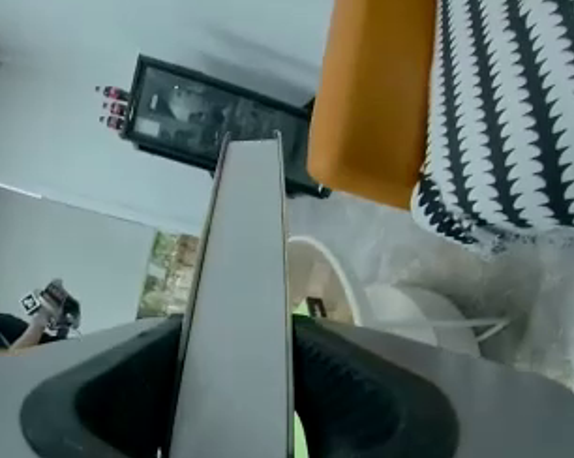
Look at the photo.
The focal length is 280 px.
1. Does pixel (466, 273) lie farther from the camera than the point at (237, 316)? Answer yes or no.
yes
2. Is the separation between pixel (252, 113) and the camera under 5 feet? Answer yes or no.
yes
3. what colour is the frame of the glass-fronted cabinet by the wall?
Black
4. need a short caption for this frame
Wrist-camera view of a gripper with a flat grey object between its dark fingers in a tilted room.
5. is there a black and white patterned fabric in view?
Yes, there is
6. Is pixel (156, 47) farther from the camera than pixel (21, 199), or is it the other way around?
pixel (21, 199)
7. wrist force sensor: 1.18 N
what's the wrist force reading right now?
1.18 N
